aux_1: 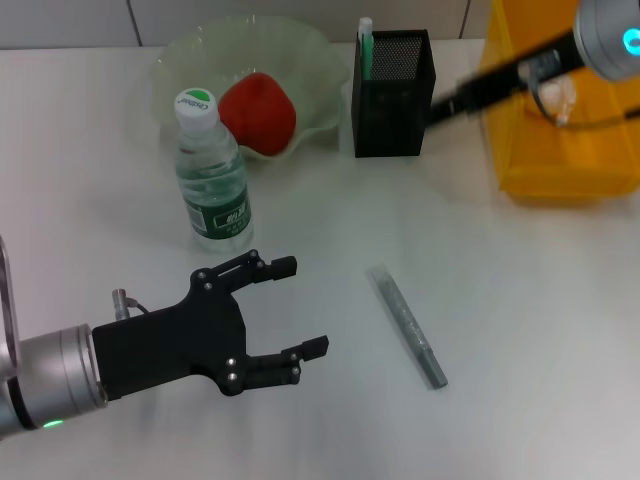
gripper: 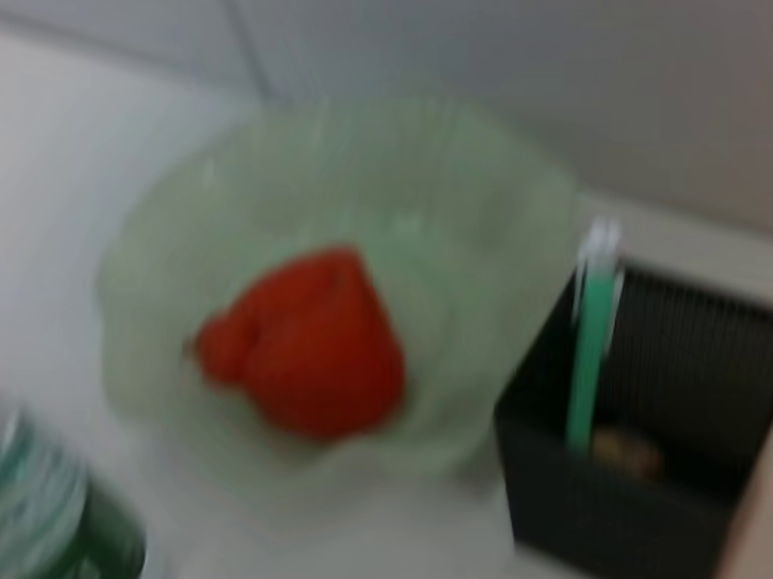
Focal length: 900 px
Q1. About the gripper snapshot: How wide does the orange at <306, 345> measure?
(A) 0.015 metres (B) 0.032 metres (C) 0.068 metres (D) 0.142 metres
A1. (C) 0.068 metres

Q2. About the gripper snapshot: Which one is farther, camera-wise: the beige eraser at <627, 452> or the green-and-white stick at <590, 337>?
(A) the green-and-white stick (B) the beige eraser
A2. (B) the beige eraser

